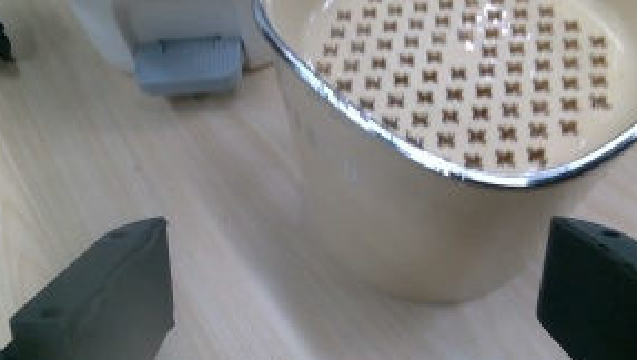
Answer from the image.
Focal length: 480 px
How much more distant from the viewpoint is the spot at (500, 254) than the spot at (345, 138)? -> 1.4 inches.
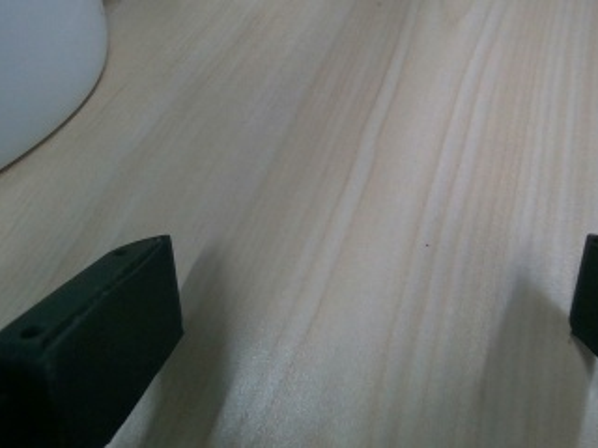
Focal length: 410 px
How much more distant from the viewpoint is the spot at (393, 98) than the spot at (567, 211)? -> 0.9 inches.
